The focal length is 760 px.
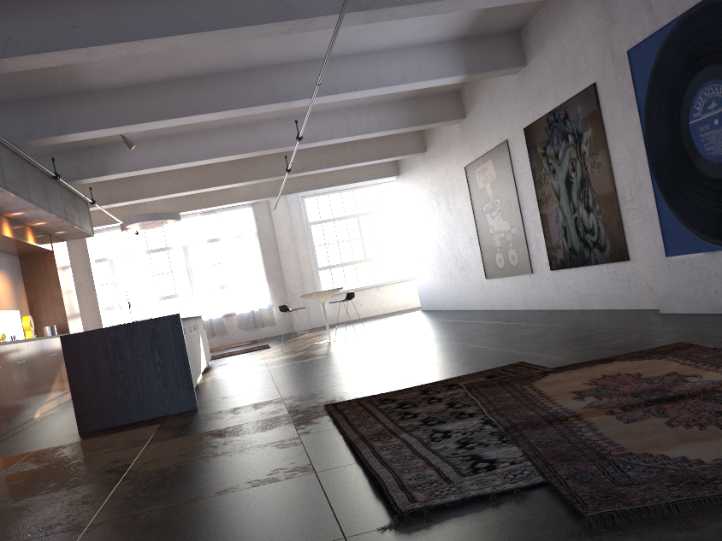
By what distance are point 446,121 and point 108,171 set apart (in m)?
5.84

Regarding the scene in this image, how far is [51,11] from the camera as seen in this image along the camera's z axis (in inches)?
271

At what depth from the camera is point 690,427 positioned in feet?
10.3

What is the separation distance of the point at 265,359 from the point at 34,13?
22.8 feet

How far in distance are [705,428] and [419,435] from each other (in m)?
1.47

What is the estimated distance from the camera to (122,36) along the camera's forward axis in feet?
22.9

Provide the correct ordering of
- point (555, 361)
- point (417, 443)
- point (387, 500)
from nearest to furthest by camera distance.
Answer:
point (387, 500) < point (417, 443) < point (555, 361)

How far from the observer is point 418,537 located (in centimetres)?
253

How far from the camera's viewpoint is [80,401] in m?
7.27

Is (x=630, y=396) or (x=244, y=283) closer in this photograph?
(x=630, y=396)

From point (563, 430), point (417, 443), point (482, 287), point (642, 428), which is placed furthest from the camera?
point (482, 287)

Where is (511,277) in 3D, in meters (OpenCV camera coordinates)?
(2.53, 0.12, 12.67)

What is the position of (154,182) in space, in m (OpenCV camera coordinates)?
(-4.19, -1.78, 15.44)

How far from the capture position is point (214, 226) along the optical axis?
21.2 meters

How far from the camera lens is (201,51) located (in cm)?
905

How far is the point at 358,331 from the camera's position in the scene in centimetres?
1560

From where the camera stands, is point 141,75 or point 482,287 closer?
point 141,75

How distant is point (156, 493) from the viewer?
3.99 metres

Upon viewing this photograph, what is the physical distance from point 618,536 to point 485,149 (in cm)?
1106

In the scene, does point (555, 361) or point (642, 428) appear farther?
point (555, 361)

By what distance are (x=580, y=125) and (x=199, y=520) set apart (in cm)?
757

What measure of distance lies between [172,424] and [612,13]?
19.5 feet

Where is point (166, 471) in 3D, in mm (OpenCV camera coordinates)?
(-1173, 1213, 4545)
